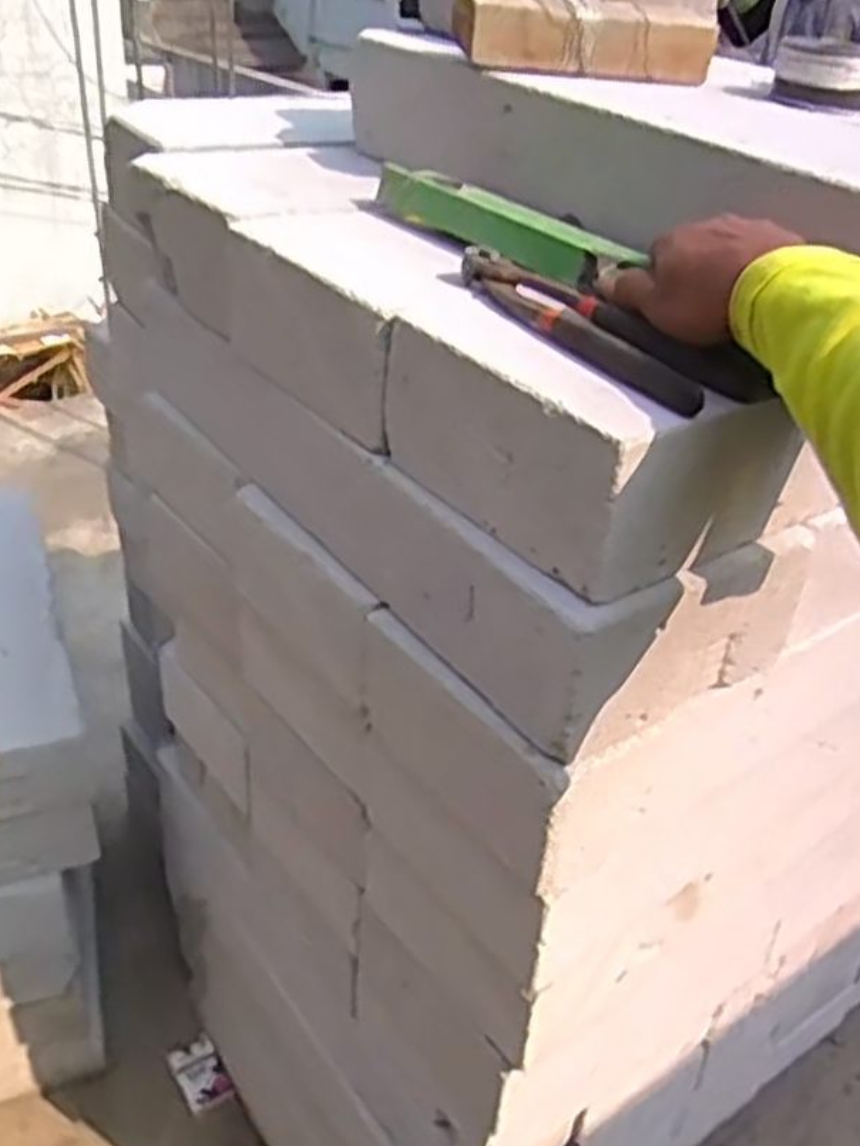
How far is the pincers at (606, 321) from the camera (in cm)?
59.7
